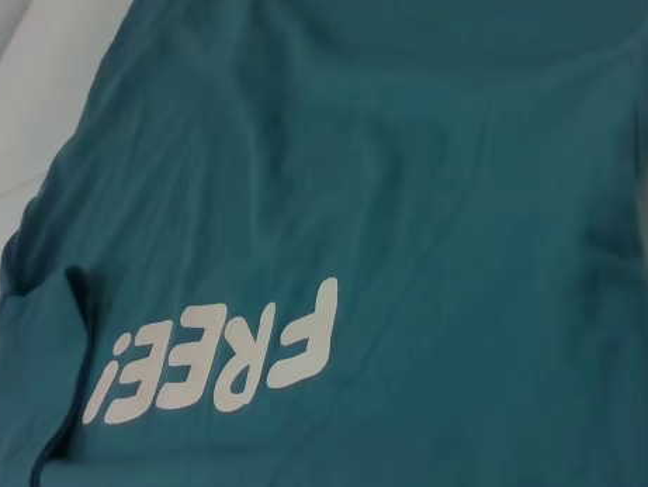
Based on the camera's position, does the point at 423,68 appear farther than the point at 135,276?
No

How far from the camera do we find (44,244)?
1.954 feet

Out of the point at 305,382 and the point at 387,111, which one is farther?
the point at 387,111

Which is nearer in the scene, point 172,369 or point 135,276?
point 172,369

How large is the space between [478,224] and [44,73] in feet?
2.137

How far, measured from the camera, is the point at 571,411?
25.0 centimetres

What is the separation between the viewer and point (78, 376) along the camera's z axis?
46.7 cm

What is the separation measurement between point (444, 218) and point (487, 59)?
0.081m

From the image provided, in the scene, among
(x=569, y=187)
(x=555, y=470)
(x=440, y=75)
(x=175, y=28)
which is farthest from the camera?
(x=175, y=28)

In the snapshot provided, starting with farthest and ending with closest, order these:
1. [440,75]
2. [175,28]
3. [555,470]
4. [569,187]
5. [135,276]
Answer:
1. [175,28]
2. [135,276]
3. [440,75]
4. [569,187]
5. [555,470]

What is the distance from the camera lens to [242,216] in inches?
17.40

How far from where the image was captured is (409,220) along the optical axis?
0.346 metres

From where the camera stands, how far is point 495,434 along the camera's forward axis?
0.265m

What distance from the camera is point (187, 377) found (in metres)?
0.400

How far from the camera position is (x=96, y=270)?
529 millimetres

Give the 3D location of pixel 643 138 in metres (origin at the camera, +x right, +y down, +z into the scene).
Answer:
(0.107, -0.035, 0.282)

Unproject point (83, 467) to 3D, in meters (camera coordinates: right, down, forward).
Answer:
(-0.112, 0.105, 0.407)

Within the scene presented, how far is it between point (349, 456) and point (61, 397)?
22.0 cm

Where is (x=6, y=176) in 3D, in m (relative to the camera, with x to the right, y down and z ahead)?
(-0.276, -0.058, 0.766)

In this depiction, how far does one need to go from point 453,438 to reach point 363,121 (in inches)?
7.17

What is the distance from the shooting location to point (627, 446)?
23.4cm

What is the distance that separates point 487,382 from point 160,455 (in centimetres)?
17.2

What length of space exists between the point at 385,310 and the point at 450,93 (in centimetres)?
10.6
